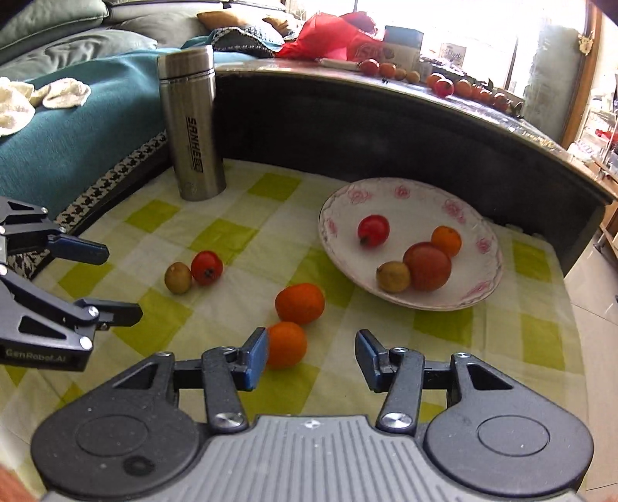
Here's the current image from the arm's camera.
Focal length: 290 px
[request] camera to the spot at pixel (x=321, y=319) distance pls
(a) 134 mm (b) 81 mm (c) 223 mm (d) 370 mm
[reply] (c)
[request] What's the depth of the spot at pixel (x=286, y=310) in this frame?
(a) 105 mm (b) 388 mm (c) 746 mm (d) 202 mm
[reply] (d)
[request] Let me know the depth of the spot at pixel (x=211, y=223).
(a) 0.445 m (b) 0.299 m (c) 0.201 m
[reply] (b)
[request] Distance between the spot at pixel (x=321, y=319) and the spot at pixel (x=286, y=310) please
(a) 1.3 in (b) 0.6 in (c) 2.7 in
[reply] (a)
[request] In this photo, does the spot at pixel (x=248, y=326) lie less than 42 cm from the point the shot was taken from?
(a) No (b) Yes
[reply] (b)
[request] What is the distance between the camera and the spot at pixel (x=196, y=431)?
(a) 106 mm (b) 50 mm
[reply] (b)
